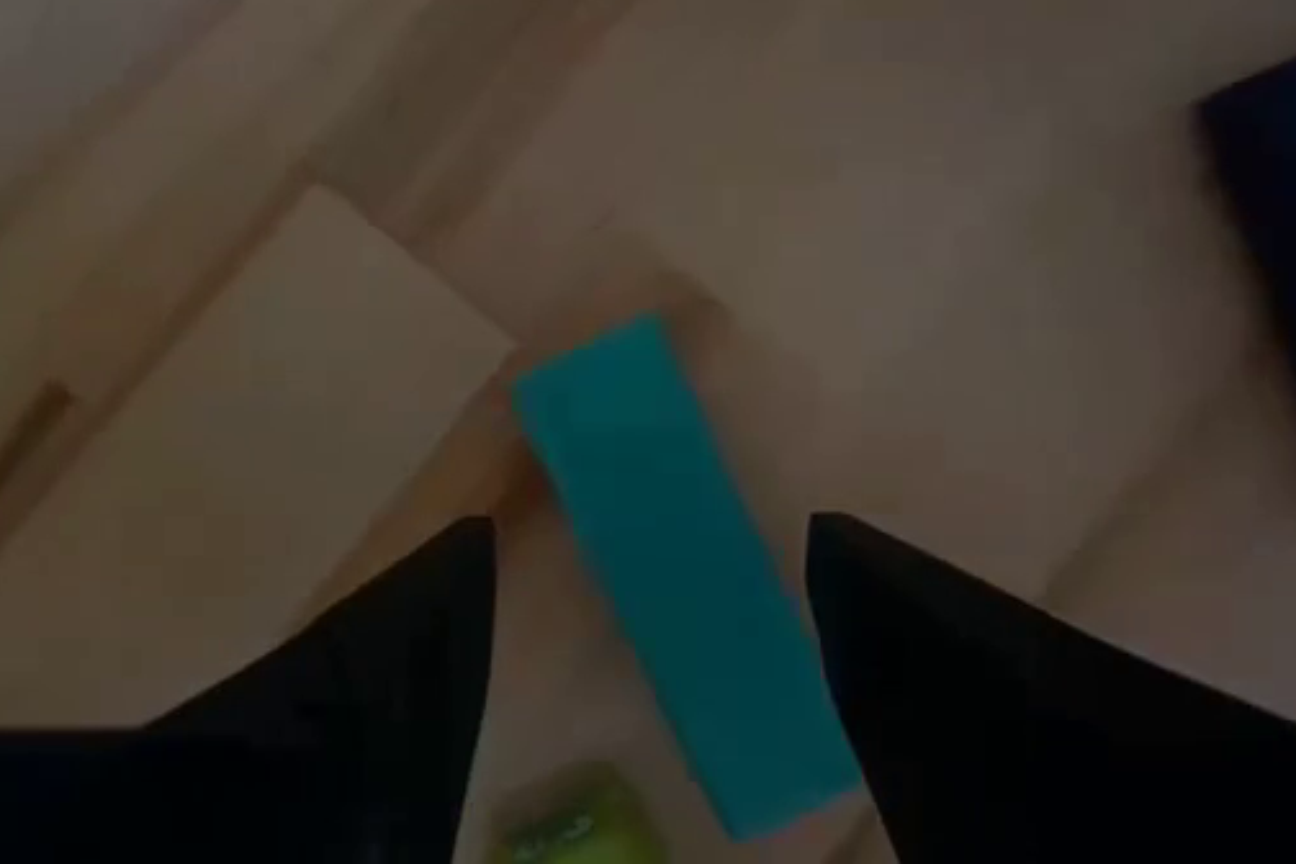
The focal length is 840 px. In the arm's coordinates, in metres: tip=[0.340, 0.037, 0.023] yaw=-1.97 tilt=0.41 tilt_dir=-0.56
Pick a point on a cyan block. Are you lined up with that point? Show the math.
Cyan block: at (664, 613)
Spot straight below the gripper: (642, 544)
Offset right in the image ≈ 0.003 m
Offset up in the image ≈ -0.011 m
Image right, in the arm's axes = (cos(yaw), sin(yaw)) = (cos(-1.97), sin(-1.97)) = (-0.389, -0.921)
Image up, in the arm's axes = (-sin(yaw), cos(yaw)) = (0.921, -0.389)
Move = offset right × image right + offset up × image up = 0.003 × (-0.389, -0.921) + (-0.011) × (0.921, -0.389) = (-0.011, 0.002) m
New position = tip + move = (0.340, 0.037) + (-0.011, 0.002) = (0.329, 0.039) m
Length of the move = √((-0.011)² + 0.002²) = 0.011 m
Lined up (within 0.02 m)? 0.011 < 0.02, so yes
